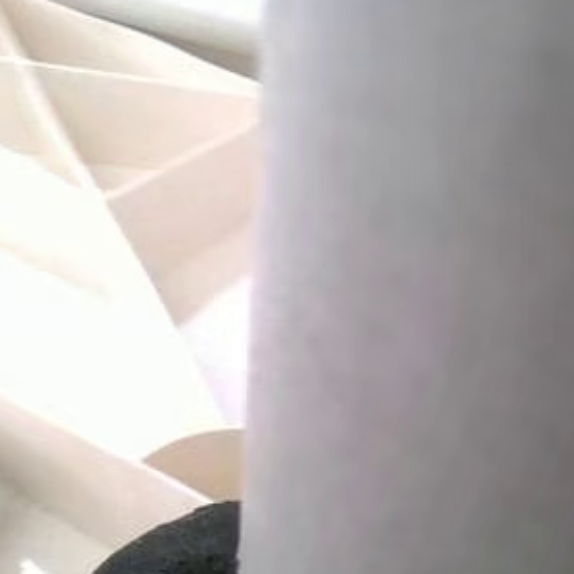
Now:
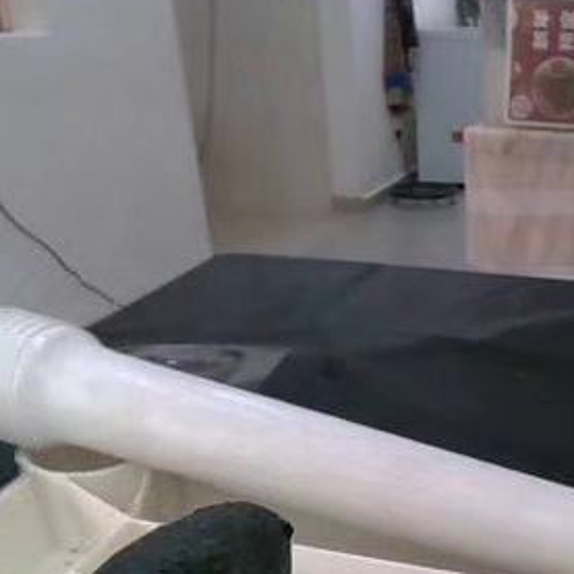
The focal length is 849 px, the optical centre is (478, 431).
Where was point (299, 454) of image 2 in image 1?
out of view
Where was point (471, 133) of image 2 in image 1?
out of view
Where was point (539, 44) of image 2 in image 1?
out of view
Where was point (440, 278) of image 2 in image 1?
out of view
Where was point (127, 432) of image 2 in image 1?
out of view
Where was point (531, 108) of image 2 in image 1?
out of view
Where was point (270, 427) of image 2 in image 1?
out of view
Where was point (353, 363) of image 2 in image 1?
out of view
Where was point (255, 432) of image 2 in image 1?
out of view
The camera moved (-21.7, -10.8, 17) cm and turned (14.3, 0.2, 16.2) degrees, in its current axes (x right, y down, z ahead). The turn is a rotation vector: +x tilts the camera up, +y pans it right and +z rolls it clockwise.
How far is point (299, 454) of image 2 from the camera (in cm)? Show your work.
Same point in image 1: out of view, so can't triangulate
Estimated depth ≈ 25.8 cm
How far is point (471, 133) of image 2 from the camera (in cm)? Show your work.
Same point in image 1: out of view, so can't triangulate
Estimated depth ≈ 132.4 cm
